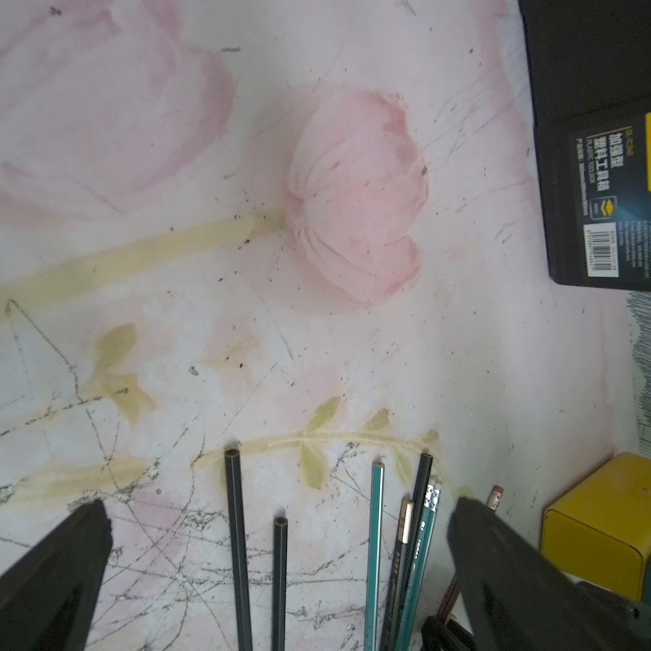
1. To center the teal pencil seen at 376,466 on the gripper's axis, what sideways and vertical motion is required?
2.4 inches right, 3.7 inches down
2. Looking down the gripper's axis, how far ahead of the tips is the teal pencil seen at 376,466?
4.0 inches
